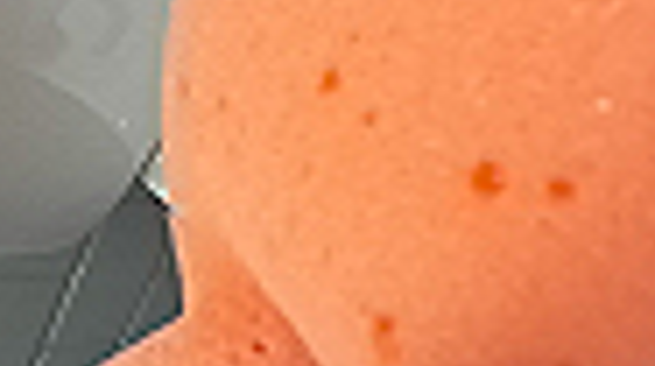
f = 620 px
distance camera the surface at <17, 207>
Give it in inches. A rough figure will do.
=> ~11 inches.
What's farther from the viewpoint: the surface at <10, 207> or the surface at <17, 80>?
=> The surface at <10, 207>.
If you measured from the camera, would the surface at <31, 313> or the surface at <45, 109> be closer?
=> The surface at <45, 109>.
Give the depth of the surface at <73, 313> relative to the camera. Give it in inches. A rough figure will do.
=> ~22 inches.
Depth estimate for the surface at <59, 172>, please. Give it in inches. A rough figure will do.
=> ~10 inches.
